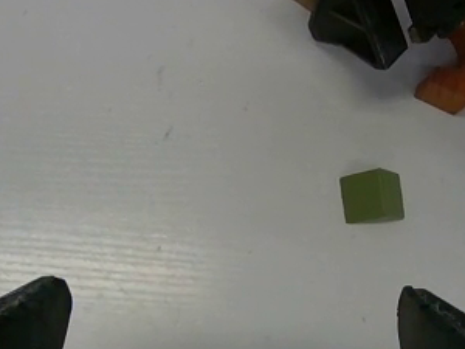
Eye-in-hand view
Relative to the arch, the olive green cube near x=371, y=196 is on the left in the image.
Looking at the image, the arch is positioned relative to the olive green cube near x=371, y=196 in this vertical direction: up.
